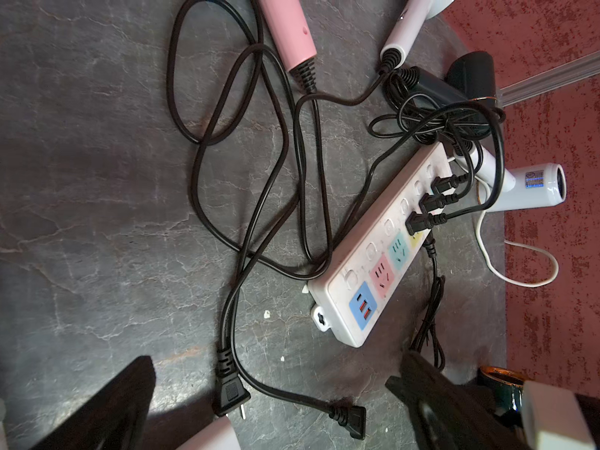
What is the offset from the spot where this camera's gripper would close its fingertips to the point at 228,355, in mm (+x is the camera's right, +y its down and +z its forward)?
(-47, 44, 96)

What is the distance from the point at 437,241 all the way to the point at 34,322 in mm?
482

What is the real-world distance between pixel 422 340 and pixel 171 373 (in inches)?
12.90

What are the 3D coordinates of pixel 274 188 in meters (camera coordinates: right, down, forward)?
(-0.025, -0.033, 0.237)

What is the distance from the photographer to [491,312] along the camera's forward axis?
0.57 meters

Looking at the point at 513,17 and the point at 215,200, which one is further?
the point at 513,17

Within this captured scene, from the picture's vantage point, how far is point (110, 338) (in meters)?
0.15

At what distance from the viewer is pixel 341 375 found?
28.1 cm

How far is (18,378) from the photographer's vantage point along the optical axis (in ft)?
0.41

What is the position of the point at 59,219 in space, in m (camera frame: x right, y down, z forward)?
(-0.145, -0.003, 0.138)

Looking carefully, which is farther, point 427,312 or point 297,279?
point 427,312

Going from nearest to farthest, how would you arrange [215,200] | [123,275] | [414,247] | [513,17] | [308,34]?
[123,275] → [215,200] → [308,34] → [414,247] → [513,17]

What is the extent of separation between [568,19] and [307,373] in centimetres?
75.5

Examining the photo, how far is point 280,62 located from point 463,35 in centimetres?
51.5

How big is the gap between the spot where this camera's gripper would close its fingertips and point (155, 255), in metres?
0.12

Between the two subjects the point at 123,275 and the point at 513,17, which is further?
the point at 513,17

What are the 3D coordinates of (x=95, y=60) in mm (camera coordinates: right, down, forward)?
(-135, -101, 153)

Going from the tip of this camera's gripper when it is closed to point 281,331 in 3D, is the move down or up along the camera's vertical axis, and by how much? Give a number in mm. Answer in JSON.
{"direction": "down", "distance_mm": 43}

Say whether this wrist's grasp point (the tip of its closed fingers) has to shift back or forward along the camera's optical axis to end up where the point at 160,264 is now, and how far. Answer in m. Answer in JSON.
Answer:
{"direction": "forward", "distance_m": 0.077}

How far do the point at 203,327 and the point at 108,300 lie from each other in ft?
0.22

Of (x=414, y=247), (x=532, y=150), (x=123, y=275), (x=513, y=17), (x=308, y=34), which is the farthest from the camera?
(x=532, y=150)

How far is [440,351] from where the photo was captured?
0.39m

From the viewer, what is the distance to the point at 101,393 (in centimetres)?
6.9

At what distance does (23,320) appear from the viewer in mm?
127

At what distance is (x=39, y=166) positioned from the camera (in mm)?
134

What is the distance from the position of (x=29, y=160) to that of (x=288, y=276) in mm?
193

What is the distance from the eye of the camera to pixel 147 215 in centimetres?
16.9
